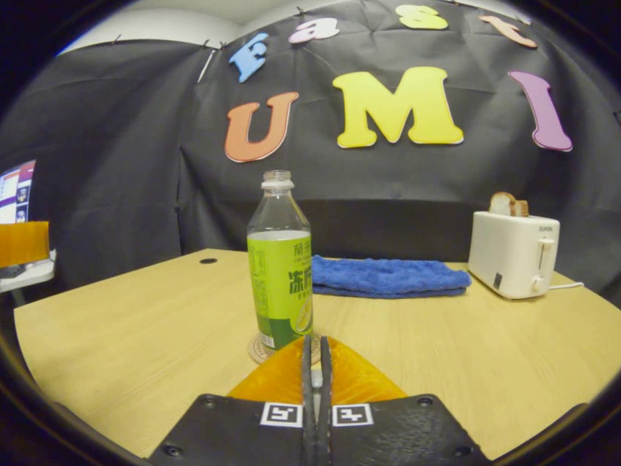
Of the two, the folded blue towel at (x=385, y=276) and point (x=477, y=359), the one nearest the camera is point (x=477, y=359).
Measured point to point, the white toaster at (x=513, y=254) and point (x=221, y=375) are 18.0 inches apart.
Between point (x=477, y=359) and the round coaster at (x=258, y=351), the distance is 10.0 inches.
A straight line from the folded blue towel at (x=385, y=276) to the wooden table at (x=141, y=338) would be 17.4 inches long.
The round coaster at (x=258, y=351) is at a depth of 9.0 inches.
